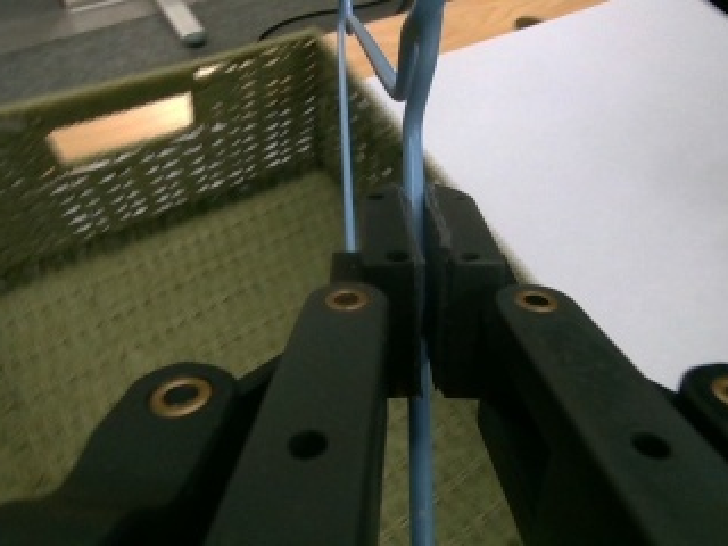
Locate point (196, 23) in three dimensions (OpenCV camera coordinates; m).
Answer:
(-0.489, -0.732, 1.464)

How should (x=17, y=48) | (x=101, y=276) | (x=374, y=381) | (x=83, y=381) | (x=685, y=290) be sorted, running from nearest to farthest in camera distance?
(x=374, y=381) → (x=83, y=381) → (x=101, y=276) → (x=685, y=290) → (x=17, y=48)

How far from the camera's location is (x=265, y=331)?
0.32m

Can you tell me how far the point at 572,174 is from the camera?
0.44 metres

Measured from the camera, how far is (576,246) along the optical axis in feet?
1.29

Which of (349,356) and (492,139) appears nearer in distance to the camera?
(349,356)

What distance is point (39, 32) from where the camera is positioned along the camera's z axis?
1.40 meters

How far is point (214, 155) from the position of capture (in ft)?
1.14

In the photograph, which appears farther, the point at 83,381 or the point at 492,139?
the point at 492,139

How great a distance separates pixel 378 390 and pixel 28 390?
1.006 ft

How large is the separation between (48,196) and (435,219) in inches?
11.47

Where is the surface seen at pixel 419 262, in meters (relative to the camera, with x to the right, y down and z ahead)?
(0.010, -0.002, 0.090)

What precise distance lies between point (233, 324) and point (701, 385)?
291 millimetres

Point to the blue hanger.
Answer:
[415,137]

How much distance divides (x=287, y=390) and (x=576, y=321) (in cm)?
4.4

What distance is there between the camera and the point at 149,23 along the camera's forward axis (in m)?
1.48

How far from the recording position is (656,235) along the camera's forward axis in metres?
0.41

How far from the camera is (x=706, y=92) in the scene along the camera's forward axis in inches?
20.65
